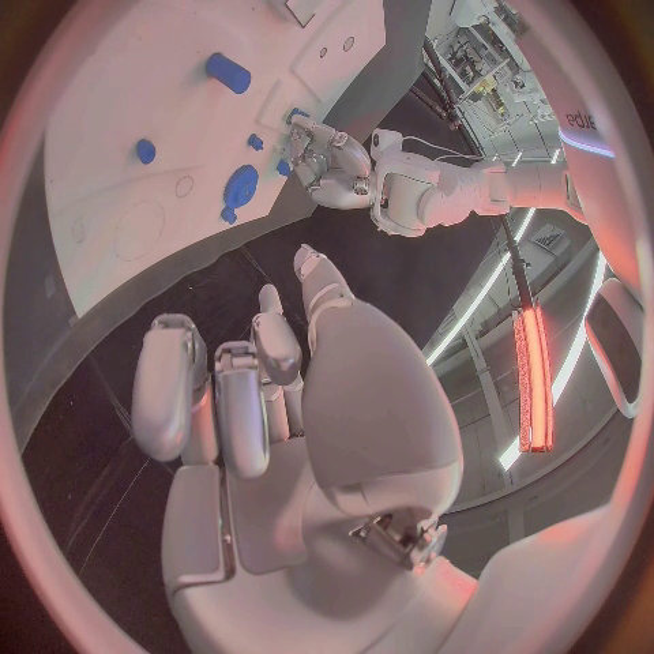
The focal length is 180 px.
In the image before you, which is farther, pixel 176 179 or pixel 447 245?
pixel 447 245

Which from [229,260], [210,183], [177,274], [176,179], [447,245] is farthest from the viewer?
[447,245]

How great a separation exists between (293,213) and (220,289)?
0.406 metres

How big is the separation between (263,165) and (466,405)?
2.997 meters

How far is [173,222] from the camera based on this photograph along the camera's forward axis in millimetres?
167

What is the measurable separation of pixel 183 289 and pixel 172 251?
0.508m

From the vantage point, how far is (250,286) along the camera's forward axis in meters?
0.813

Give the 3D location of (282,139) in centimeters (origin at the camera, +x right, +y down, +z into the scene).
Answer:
(-6.2, -24.1, 23.2)

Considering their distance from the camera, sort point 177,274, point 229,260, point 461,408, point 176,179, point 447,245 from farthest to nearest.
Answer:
point 461,408
point 447,245
point 229,260
point 177,274
point 176,179

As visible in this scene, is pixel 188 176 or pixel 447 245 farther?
pixel 447 245

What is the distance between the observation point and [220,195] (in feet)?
0.697

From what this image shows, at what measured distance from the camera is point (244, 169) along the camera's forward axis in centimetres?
20.9

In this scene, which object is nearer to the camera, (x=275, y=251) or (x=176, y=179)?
(x=176, y=179)

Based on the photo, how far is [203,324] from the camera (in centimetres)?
64.5

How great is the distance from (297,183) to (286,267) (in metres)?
0.515

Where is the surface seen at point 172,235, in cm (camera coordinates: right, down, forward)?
(-19.0, -9.4, 17.7)

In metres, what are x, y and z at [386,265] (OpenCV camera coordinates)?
(0.381, -0.291, 1.013)

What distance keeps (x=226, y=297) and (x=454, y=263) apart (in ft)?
4.619

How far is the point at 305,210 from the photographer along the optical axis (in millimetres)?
644

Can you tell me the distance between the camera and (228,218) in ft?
0.805

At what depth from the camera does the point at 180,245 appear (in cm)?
20.6

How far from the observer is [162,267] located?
7.76 inches

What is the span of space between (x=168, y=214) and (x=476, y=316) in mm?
3845
